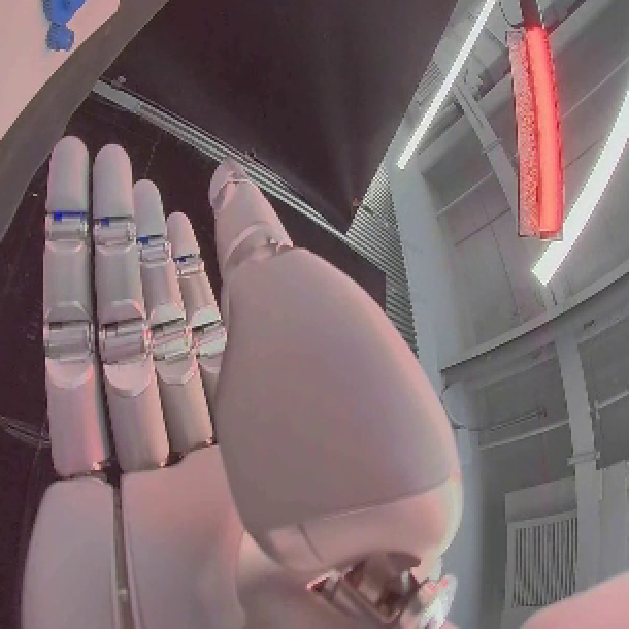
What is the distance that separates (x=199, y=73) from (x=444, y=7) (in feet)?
3.97

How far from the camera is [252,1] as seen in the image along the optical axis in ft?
2.46

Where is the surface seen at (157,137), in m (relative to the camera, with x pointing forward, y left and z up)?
(0.719, 0.494, 0.455)

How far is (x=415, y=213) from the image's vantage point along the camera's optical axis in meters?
2.39

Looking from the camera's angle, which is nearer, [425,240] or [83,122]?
[83,122]

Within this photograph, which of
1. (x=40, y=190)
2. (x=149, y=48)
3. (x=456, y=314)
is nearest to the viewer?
(x=40, y=190)

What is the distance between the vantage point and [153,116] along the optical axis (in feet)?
2.58

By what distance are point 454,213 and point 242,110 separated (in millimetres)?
2635

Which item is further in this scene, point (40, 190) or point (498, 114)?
point (498, 114)

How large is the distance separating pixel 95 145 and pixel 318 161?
0.97 m

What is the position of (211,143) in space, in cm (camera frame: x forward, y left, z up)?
(96.8, 40.1, 54.8)

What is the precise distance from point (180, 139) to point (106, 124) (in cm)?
25.8

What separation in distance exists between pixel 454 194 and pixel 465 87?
931 millimetres

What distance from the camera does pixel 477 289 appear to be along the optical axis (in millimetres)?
2544

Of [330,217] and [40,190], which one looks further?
[330,217]

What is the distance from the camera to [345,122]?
3.901 feet

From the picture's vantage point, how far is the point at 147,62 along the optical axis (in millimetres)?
729

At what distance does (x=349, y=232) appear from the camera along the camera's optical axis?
156.5 cm

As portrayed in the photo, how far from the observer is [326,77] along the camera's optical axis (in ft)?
3.38

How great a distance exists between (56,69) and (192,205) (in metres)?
0.64

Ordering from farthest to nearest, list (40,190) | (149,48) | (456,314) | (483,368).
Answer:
(456,314) → (483,368) → (149,48) → (40,190)

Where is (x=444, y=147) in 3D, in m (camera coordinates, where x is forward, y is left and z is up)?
(2.893, -1.588, 1.507)

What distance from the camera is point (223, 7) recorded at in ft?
2.39
